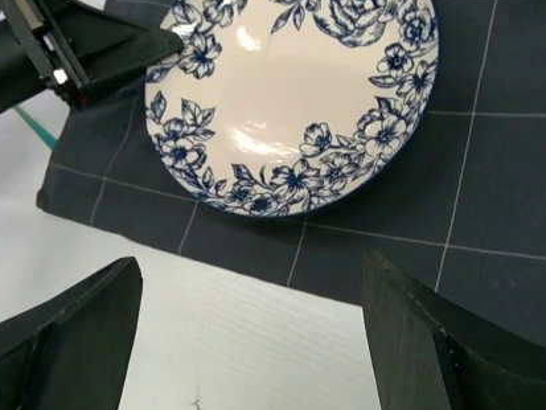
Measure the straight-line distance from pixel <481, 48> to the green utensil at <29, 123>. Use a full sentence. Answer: The distance from pixel <481, 48> to the green utensil at <29, 123> is 428 millimeters.
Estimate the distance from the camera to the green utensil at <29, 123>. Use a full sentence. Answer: As far as I can tell, the green utensil at <29, 123> is 527 millimeters from the camera.
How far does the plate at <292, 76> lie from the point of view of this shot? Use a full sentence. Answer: The camera sees the plate at <292, 76> at a depth of 374 millimeters.
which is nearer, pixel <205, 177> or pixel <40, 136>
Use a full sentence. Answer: Checking pixel <205, 177> against pixel <40, 136>, the one with less depth is pixel <205, 177>.
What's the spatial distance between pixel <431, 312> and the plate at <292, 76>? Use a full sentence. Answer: The distance of pixel <431, 312> from the plate at <292, 76> is about 298 millimeters.
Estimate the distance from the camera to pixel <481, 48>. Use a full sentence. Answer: The range from the camera to pixel <481, 48> is 351 millimeters.
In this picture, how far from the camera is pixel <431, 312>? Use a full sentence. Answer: In this image, the depth of pixel <431, 312> is roughly 99 millimeters.
